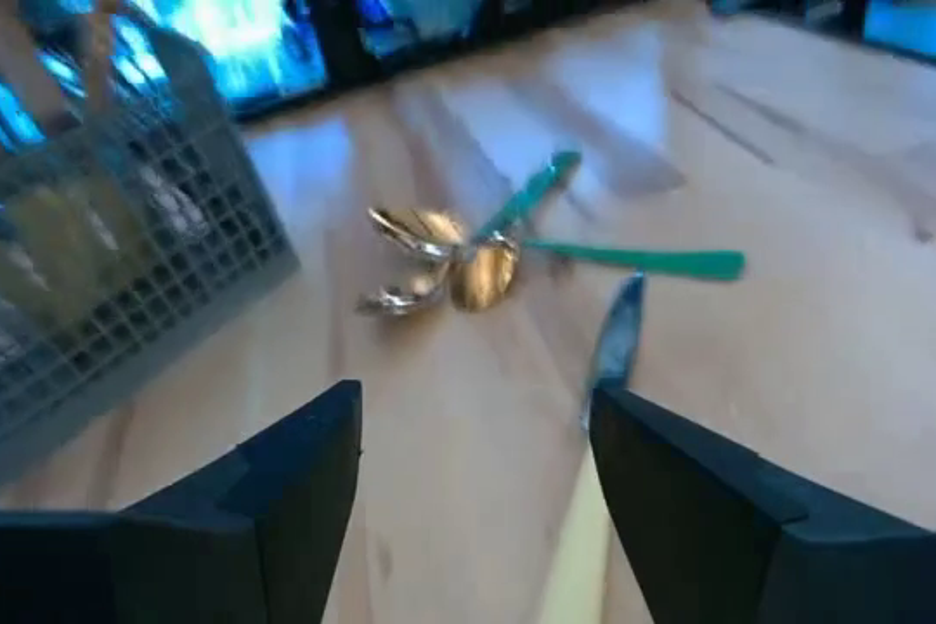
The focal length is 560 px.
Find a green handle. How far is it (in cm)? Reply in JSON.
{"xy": [711, 266], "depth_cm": 27.1}
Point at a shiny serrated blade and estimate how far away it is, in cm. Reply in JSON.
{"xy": [619, 335], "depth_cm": 25.1}
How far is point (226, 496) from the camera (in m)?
0.063
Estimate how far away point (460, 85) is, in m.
0.553
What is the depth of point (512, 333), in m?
0.271
